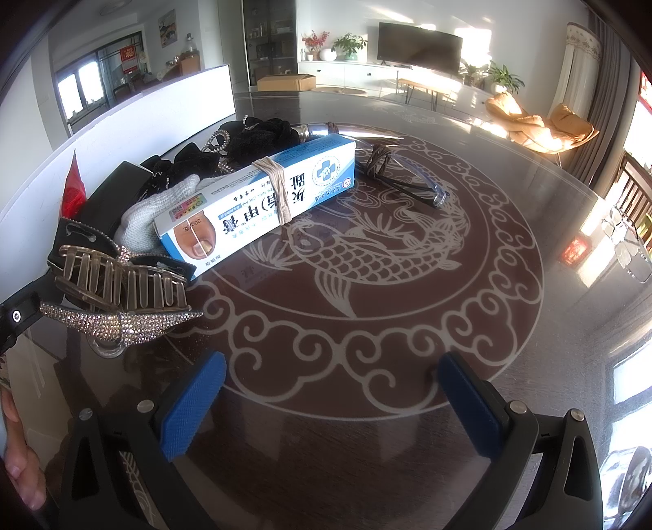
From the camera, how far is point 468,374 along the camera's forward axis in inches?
3.29

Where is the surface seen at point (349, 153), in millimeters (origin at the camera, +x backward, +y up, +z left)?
(-161, 89, -14)

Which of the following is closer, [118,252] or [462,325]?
[118,252]

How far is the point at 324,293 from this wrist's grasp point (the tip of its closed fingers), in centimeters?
3.0

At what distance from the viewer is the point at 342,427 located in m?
0.10

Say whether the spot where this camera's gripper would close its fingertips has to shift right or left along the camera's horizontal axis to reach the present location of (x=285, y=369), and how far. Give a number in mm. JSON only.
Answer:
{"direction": "left", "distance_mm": 22}

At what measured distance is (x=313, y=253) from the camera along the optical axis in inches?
6.07

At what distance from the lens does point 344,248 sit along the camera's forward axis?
0.16 meters

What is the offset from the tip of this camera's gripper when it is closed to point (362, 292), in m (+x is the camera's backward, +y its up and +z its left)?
(-0.009, 0.030, -0.017)

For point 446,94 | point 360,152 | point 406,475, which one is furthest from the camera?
point 446,94

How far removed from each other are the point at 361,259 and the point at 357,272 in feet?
0.04

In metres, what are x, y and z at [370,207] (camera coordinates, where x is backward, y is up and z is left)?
(-0.182, 0.054, -0.030)

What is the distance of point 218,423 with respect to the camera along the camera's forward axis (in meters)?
0.10

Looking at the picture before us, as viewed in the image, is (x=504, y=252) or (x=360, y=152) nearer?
(x=504, y=252)

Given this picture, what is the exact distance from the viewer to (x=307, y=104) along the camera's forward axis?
367mm

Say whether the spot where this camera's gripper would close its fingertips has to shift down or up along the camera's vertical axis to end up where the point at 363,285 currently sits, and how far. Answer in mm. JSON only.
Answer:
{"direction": "up", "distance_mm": 33}

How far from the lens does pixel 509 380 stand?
0.342 feet

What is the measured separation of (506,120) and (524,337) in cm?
192.0

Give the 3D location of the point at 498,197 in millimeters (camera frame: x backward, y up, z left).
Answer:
(-203, 83, -169)

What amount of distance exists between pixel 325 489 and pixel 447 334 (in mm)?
98

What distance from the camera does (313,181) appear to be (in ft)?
0.52

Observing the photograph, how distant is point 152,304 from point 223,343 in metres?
0.04

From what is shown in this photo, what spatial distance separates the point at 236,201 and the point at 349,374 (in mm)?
108

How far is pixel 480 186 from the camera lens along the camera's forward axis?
8.34 inches

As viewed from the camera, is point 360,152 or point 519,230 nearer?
point 519,230

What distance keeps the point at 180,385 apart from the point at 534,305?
0.20 meters

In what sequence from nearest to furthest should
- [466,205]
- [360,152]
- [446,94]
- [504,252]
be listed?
[504,252] → [466,205] → [360,152] → [446,94]
